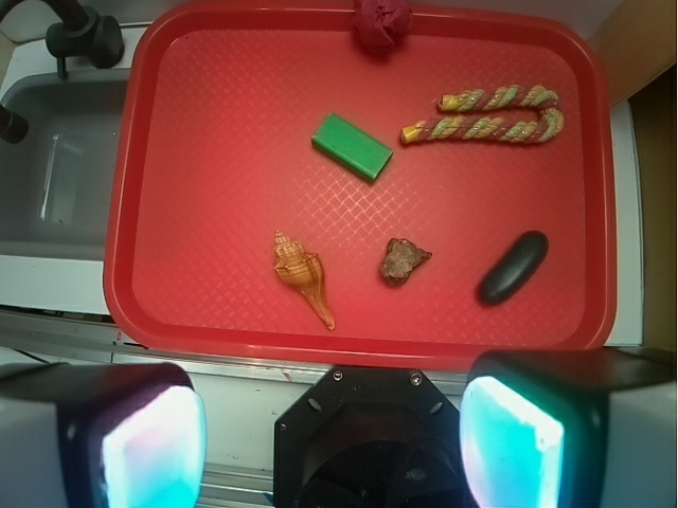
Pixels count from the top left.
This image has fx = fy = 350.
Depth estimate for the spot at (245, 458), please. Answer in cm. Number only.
25.9

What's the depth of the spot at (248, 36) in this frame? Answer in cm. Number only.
28.6

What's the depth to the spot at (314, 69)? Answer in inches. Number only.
11.1

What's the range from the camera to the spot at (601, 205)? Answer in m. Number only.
0.261

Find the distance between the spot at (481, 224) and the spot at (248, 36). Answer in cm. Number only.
24.7

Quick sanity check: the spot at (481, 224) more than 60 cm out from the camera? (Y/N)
N

